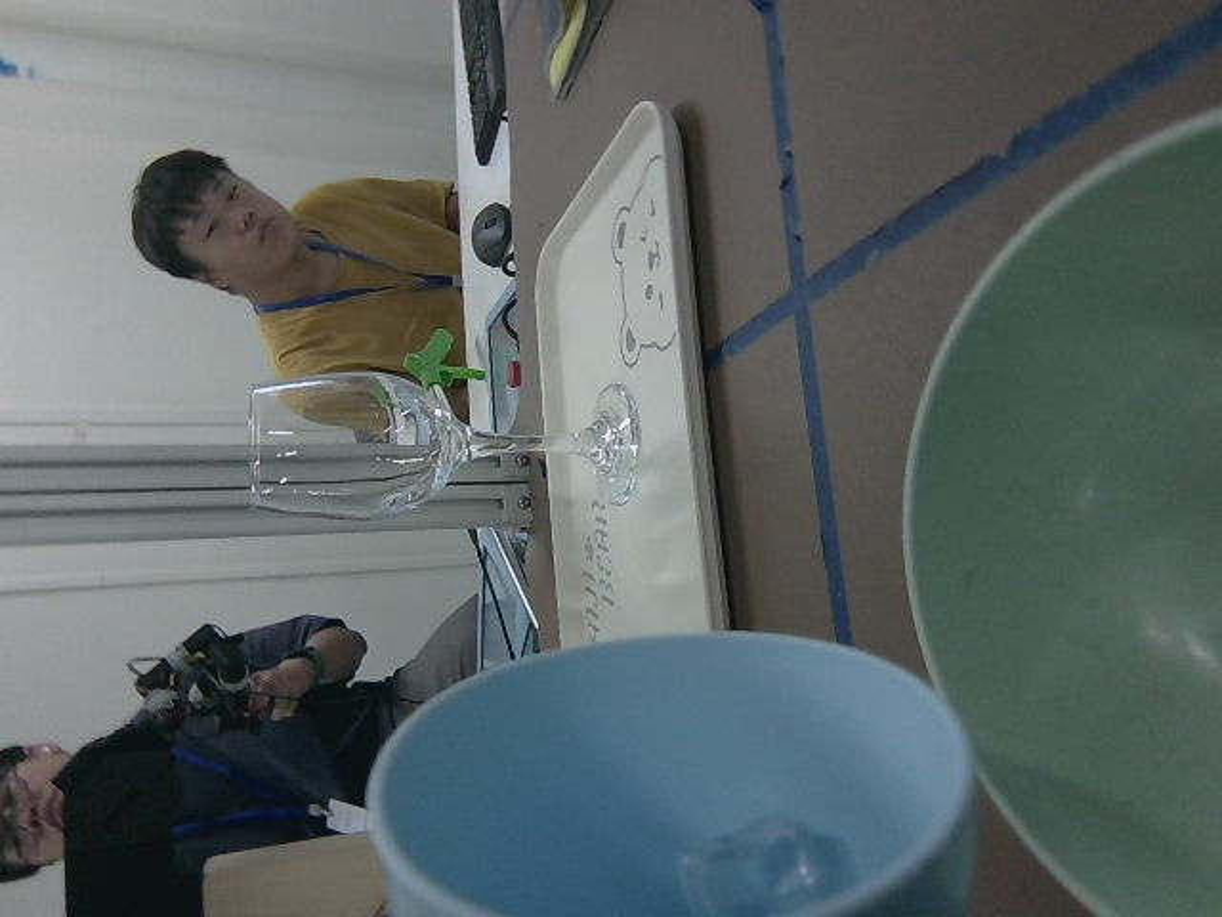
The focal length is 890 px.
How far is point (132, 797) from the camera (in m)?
1.08
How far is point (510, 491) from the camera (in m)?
0.67
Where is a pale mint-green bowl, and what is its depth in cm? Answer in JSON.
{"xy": [1062, 491], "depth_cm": 19.3}
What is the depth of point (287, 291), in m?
1.61
